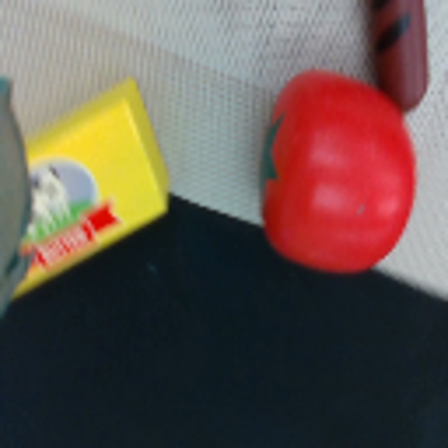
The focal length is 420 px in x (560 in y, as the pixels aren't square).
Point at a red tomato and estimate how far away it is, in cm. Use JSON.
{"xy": [341, 169], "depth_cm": 14.5}
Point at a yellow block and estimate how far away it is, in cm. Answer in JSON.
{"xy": [89, 183], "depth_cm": 16.6}
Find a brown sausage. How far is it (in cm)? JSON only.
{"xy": [400, 43], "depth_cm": 15.6}
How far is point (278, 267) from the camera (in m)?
0.195
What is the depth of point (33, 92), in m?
0.170
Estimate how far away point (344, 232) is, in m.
0.151
